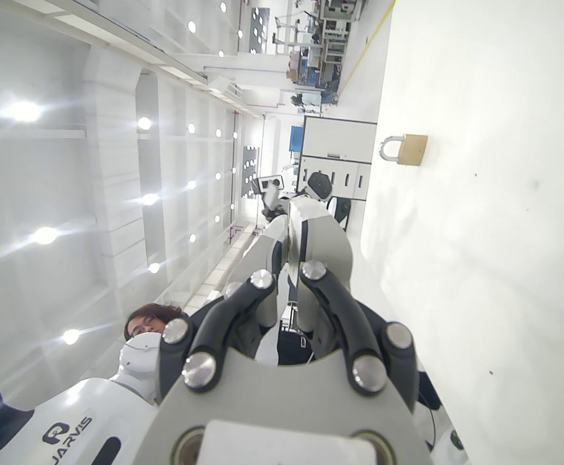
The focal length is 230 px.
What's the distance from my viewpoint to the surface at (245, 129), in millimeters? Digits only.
6250

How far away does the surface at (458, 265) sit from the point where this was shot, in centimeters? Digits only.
23.7

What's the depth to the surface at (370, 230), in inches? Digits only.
21.7

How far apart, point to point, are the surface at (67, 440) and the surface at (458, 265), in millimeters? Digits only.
539

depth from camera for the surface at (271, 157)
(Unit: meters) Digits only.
6.316

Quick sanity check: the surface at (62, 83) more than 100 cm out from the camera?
Yes.

